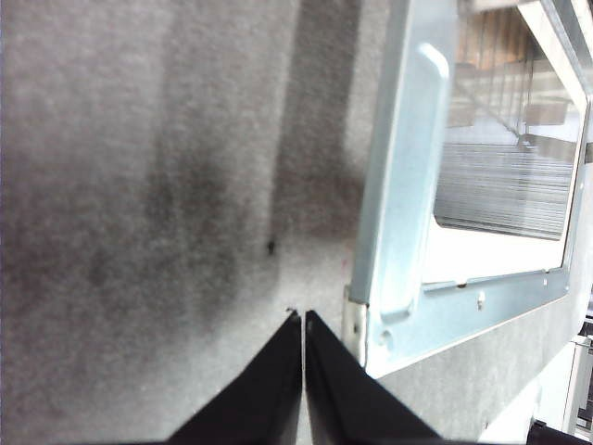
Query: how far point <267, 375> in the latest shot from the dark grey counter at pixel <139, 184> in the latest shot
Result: Around 0.054 m.
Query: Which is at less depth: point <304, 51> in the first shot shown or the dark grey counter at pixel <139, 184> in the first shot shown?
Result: The dark grey counter at pixel <139, 184> in the first shot shown is nearer the lens.
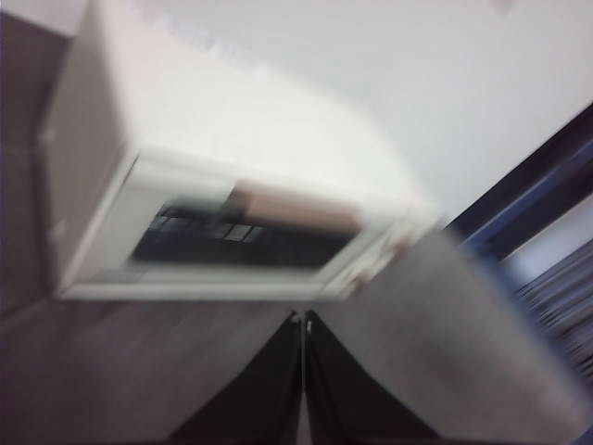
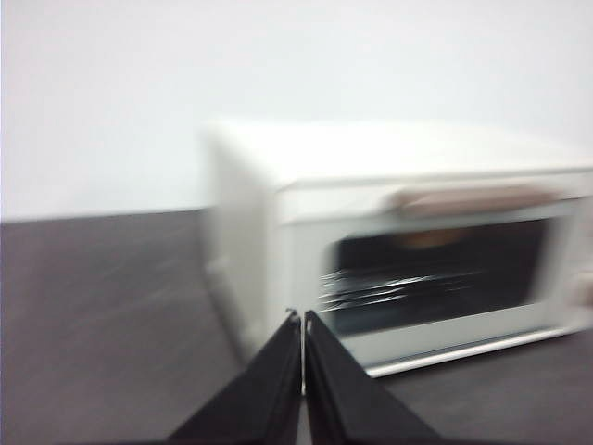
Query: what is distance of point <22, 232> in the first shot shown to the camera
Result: Roughly 0.086 m from the viewpoint.
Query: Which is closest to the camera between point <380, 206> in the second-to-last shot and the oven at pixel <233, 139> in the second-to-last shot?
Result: Looks like the oven at pixel <233, 139> in the second-to-last shot.
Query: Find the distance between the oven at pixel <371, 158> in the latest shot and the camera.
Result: I'd say 0.317 m.
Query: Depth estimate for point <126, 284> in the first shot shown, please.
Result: 0.104 m, roughly.
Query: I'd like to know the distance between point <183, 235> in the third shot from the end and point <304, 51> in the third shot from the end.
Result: I'd say 0.070 m.
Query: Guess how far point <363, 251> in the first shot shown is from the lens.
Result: Point <363, 251> in the first shot shown sits about 0.112 m away.
